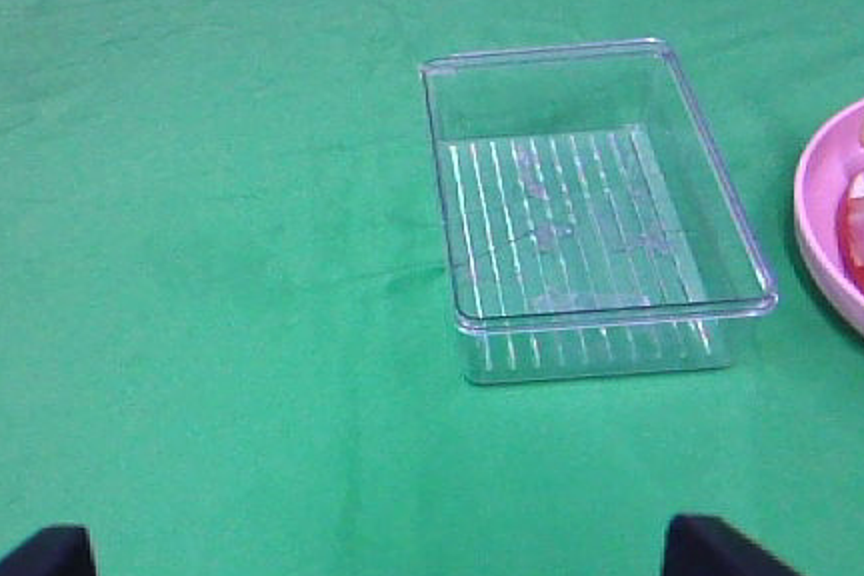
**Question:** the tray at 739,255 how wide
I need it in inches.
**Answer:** 5.5

